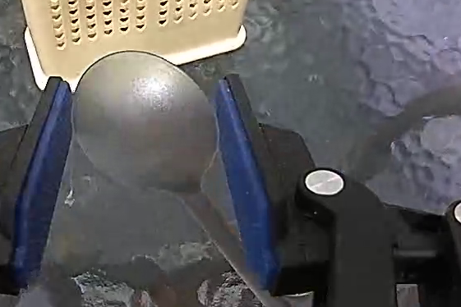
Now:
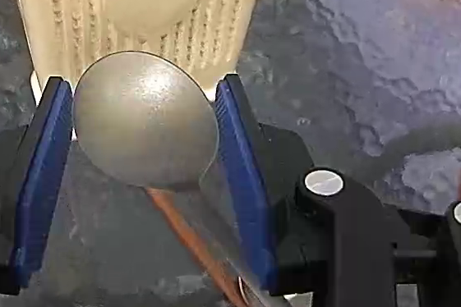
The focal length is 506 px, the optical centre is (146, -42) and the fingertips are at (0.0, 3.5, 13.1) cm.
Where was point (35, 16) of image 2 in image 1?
out of view
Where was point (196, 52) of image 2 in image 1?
[201, 1]
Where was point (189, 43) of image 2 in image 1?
out of view
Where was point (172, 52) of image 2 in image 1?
[175, 0]
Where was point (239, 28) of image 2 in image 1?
out of view
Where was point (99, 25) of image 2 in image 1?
out of view
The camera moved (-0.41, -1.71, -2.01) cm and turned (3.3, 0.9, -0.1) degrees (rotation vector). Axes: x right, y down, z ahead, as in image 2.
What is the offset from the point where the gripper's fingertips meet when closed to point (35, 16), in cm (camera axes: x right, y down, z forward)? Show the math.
Same point in image 1: out of view, so can't triangulate
Depth ≈ 23.7 cm
Right of the camera = (x − centre x) × depth / focal length = (35 − 146) × 23.7 / 506 = -5.2 cm
Down from the camera = (y − centre y) × depth / focal length = (16 − (-42)) × 23.7 / 506 = 2.7 cm
Offset = (right, down, depth) − fingertips = (-5.2, 2.7, 23.7) − (0.0, 3.5, 13.1) = (-5.2, -0.8, 10.6) cm
Is that point where the fingertips would close? no
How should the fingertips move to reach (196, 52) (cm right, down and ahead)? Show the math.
Same point in image 1: (201, 1)
Lens distortion: too large to triangulate
Depth ≈ 29.5 cm
Right of the camera = (x − centre x) × depth / focal length = (196 − 146) × 29.5 / 506 = 2.9 cm
Down from the camera = (y − centre y) × depth / focal length = (52 − (-42)) × 29.5 / 506 = 5.5 cm
Offset = (right, down, depth) − fingertips = (2.9, 5.5, 29.5) − (0.0, 3.5, 13.1) = (2.9, 2.0, 16.4) cm
Is that point where the fingertips would close? no
